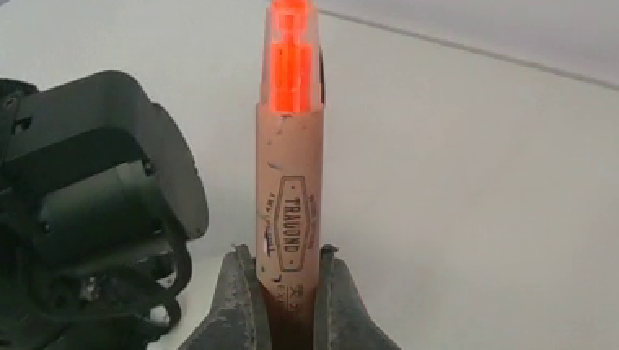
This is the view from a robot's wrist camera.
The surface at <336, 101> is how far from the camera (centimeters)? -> Around 66 cm.
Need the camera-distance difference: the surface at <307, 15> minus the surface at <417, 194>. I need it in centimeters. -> Just about -46 cm.
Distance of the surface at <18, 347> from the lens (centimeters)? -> I'd estimate 29 cm.
